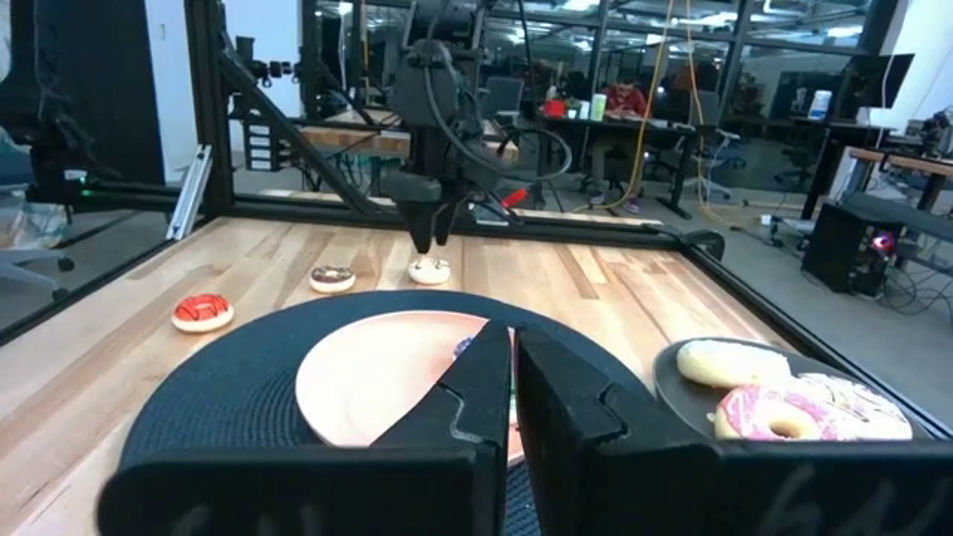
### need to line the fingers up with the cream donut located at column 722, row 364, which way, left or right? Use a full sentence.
From the hand's current position, the cream donut located at column 722, row 364 is to the right.

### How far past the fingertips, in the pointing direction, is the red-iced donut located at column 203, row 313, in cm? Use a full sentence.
The forward distance from the fingertips along the gripper's axis to the red-iced donut located at column 203, row 313 is 29.6 cm.

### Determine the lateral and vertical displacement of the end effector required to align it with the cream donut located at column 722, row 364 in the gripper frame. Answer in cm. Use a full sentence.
It's 18.8 cm right and 15.3 cm down in the gripper's frame.

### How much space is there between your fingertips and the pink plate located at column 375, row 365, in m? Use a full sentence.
From the fingertips, the distance to the pink plate located at column 375, row 365 comes to 0.310 m.

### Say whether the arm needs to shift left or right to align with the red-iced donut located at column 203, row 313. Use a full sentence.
Horizontally, the red-iced donut located at column 203, row 313 is offset from the gripper to the left.

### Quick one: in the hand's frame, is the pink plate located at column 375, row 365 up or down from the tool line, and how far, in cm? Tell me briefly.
You'd move 16.0 cm down.

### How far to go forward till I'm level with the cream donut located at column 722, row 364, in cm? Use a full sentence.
Depth-wise, along the approach, the cream donut located at column 722, row 364 lies in front of the fingers by 24.1 cm.

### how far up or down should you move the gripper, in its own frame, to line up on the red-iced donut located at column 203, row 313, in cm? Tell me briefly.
Shift 13.6 cm down.

